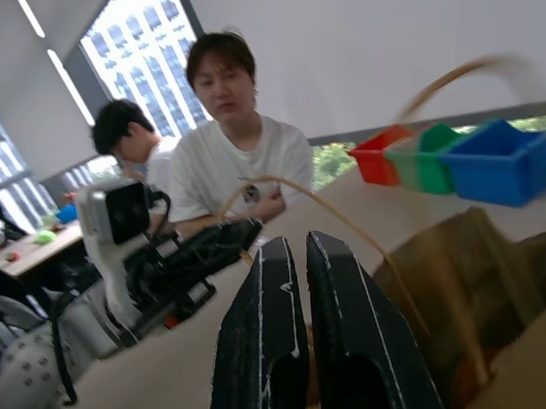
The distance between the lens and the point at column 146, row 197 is 0.273 metres.
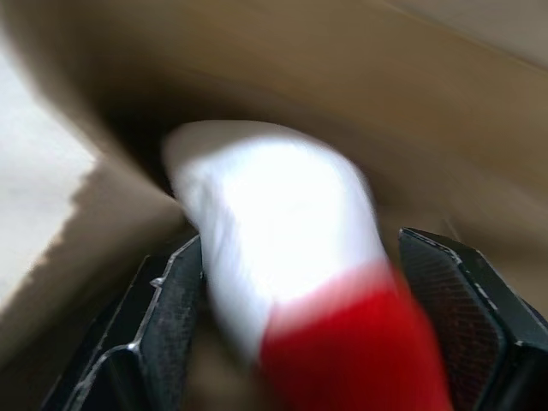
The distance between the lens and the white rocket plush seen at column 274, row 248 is 0.080 metres.
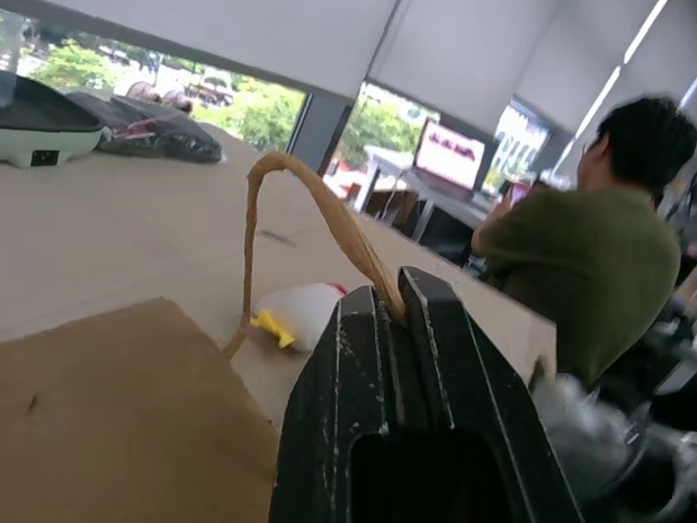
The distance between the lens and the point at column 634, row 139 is 0.915 metres.
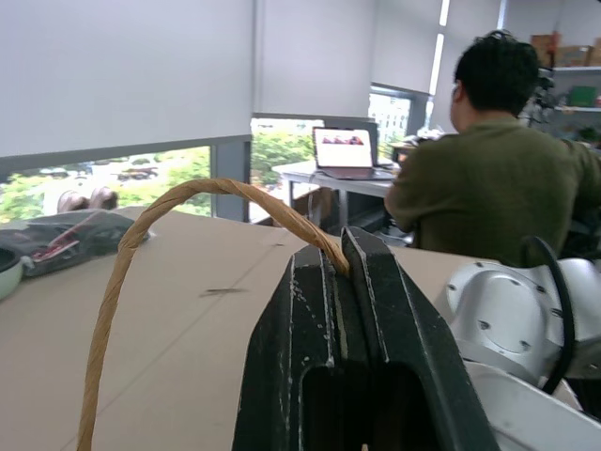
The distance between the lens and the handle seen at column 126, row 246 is 0.076 metres.
